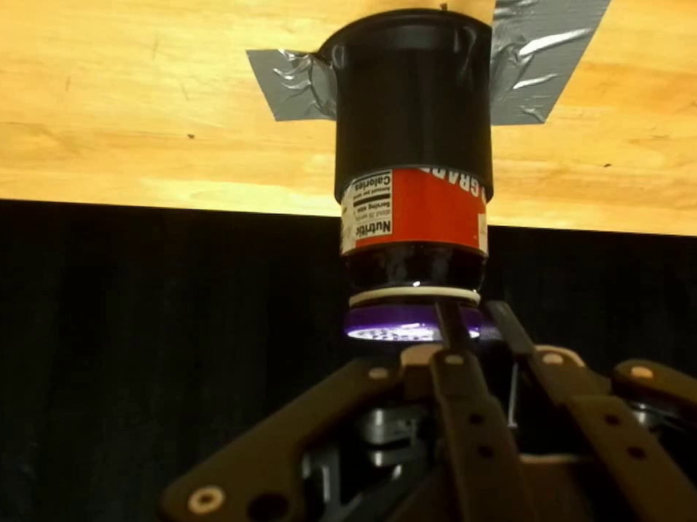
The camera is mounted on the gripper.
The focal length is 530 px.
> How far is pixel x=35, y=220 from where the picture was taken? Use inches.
23.1 inches.
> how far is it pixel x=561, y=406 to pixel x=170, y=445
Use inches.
21.2 inches.
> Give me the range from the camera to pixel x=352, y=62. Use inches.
9.7 inches.
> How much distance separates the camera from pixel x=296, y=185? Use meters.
0.447 meters.
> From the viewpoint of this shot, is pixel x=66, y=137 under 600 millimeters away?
Yep.
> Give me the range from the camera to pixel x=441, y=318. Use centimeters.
15.4 centimeters.
